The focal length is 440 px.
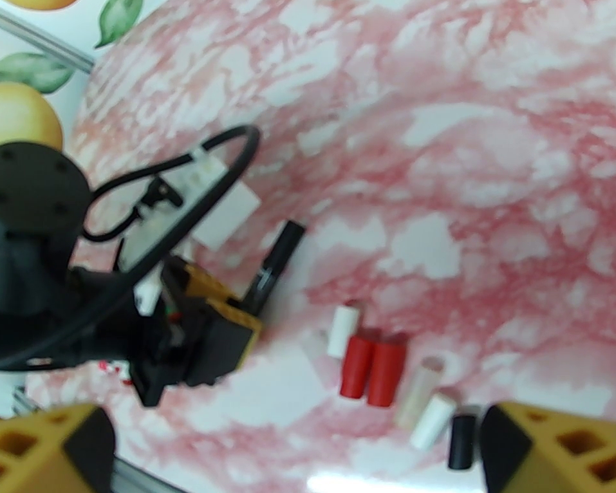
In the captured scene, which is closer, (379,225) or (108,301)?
(108,301)

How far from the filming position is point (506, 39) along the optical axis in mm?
247

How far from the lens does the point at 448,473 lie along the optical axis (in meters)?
0.207

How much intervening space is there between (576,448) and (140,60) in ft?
2.342

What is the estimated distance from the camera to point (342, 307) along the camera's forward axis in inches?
10.44

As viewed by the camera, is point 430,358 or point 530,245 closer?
point 530,245

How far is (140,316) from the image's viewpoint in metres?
0.230

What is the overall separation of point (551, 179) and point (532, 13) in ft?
0.423

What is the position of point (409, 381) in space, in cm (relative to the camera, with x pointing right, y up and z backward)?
(6.0, -7.9, -23.8)

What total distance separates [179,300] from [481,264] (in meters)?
0.173

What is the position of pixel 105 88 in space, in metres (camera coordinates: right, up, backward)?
(-0.362, 0.281, -0.670)

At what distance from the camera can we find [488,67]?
0.252 metres

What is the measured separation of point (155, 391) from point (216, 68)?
1.187 feet

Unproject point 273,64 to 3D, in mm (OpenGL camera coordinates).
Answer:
(-32, 175, -388)

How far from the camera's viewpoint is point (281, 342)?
301mm

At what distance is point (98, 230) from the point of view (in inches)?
20.72

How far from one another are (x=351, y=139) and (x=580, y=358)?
8.52 inches

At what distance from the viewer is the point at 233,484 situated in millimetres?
292

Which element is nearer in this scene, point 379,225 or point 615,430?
point 615,430

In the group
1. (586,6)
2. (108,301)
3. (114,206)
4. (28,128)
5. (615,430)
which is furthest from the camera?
(28,128)

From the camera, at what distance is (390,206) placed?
0.905 feet

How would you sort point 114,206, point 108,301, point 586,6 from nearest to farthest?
point 108,301
point 586,6
point 114,206

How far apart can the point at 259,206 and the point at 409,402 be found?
0.646 ft
